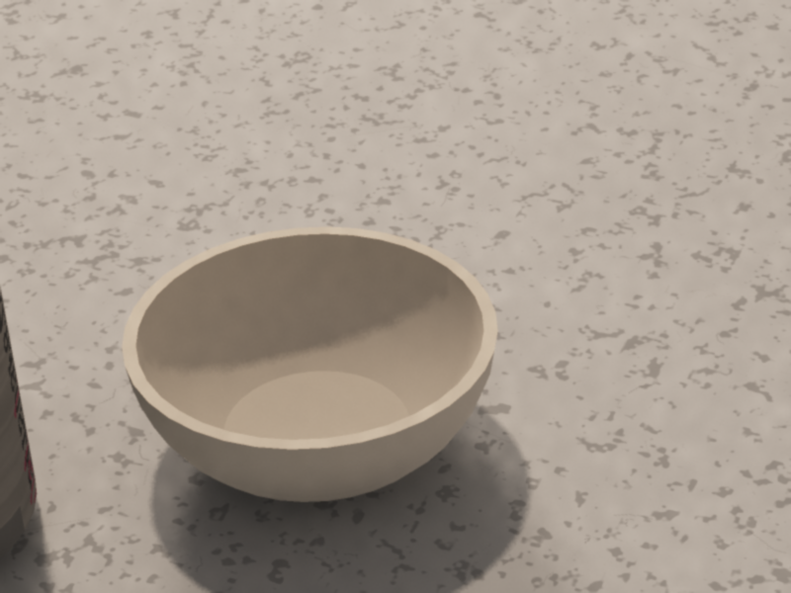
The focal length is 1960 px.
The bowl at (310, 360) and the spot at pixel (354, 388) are 0.6 in apart.
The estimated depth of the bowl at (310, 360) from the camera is 18.3 in.
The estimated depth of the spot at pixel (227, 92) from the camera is 23.0 in.
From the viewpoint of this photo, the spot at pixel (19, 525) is 16.3 in away.
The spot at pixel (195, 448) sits 16.0 in from the camera.
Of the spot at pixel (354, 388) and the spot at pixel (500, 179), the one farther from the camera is the spot at pixel (500, 179).
